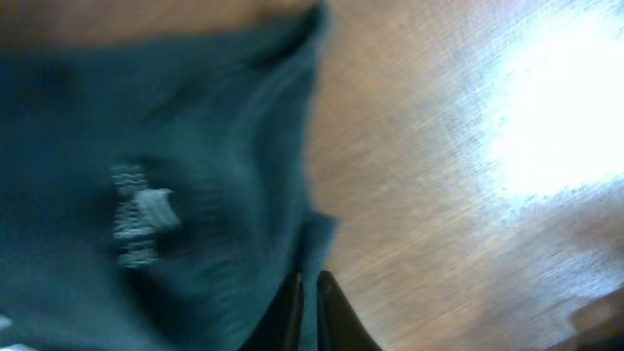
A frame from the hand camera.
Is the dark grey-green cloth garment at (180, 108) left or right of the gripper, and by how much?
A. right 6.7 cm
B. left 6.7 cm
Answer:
B
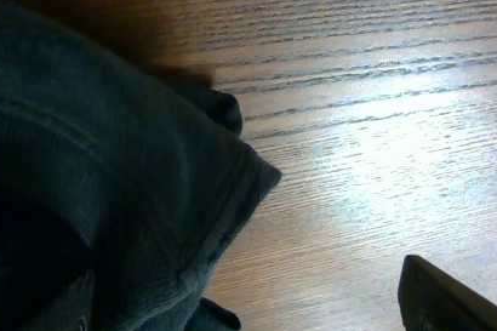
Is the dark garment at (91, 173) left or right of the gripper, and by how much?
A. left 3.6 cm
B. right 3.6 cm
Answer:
A
